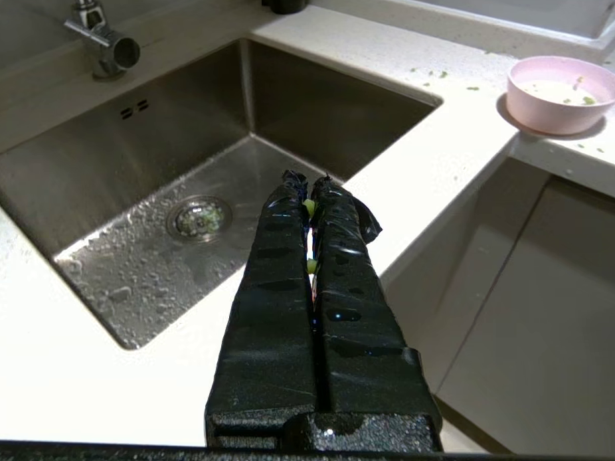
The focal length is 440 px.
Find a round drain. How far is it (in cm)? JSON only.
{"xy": [200, 214], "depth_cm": 76.0}
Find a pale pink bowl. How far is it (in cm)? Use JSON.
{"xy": [552, 117], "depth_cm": 48.7}
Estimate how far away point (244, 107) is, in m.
0.856
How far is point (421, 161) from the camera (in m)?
0.491
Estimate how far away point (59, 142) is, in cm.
62.5
